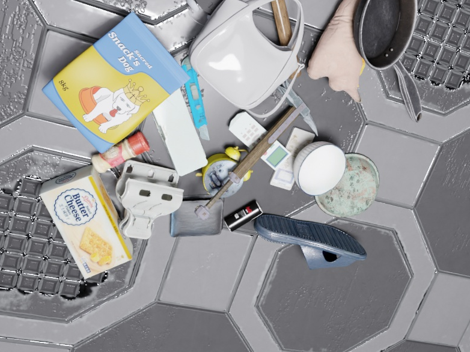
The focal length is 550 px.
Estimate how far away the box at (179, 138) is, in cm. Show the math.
Edge pixels: (165, 99), (194, 171)
Real span parallel to the image plane ≈ 15.1 cm
Span in the image = √((194 - 165)² + (171 - 99)²) = 78 px
Distance from the camera = focal length × real span / span in the image = 550 × 15.1 / 78 = 106.5 cm
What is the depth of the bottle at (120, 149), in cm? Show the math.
Edge pixels: (93, 166), (146, 139)
Real span parallel to the image plane ≈ 11.6 cm
Span in the image = √((146 - 93)² + (166 - 139)²) = 59 px
Distance from the camera = focal length × real span / span in the image = 550 × 11.6 / 59 = 108.1 cm
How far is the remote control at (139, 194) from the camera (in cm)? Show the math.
Edge pixels: (137, 178), (137, 215)
Real span parallel to the image plane ≈ 7.5 cm
Span in the image = 215 - 178 = 37 px
Distance from the camera = focal length × real span / span in the image = 550 × 7.5 / 37 = 111.5 cm
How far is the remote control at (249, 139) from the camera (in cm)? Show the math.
Edge pixels: (233, 117), (282, 162)
Real span parallel to the image plane ≈ 13.7 cm
Span in the image = √((282 - 233)² + (162 - 117)²) = 67 px
Distance from the camera = focal length × real span / span in the image = 550 × 13.7 / 67 = 112.5 cm
